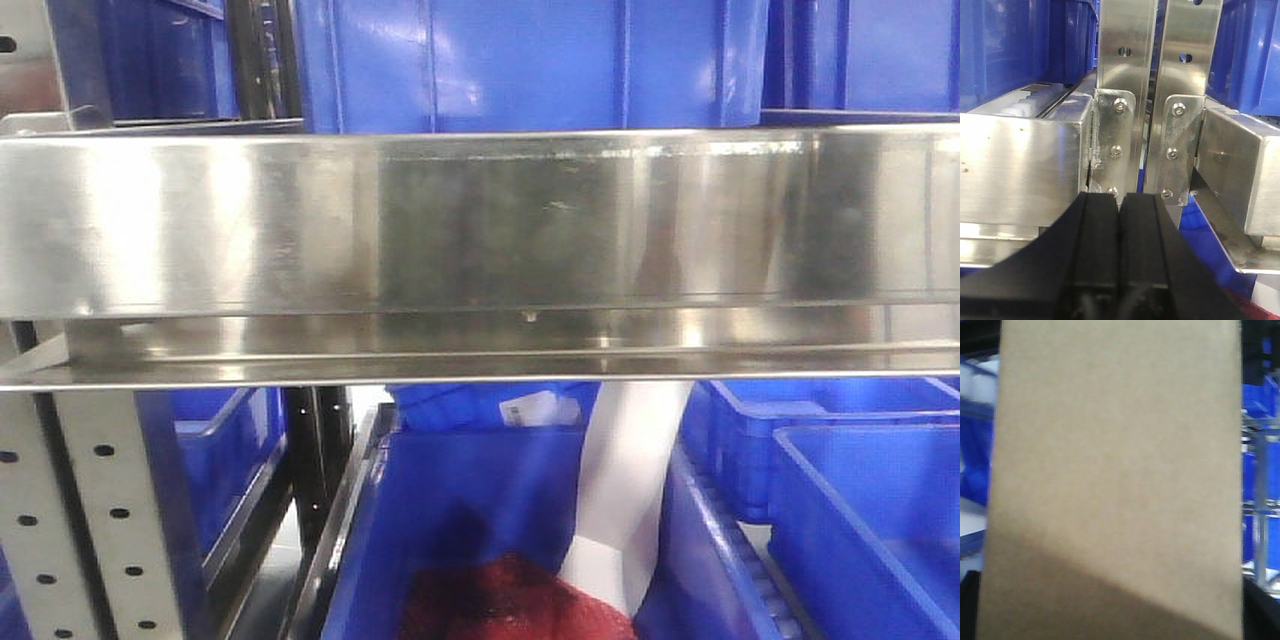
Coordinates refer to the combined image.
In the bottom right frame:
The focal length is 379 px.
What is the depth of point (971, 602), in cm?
9.1
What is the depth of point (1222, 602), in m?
0.083
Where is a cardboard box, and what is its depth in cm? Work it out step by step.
Position in the image: (1115, 504)
Opposite edges: (989, 504), (1241, 504)
Size in pixels = 1241 - 989 = 252 px
Physical size ≈ 5.6 cm
Depth = focal length * physical size / size in pixels = 379 * 5.6 / 252 = 8.4 cm
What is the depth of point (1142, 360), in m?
0.089
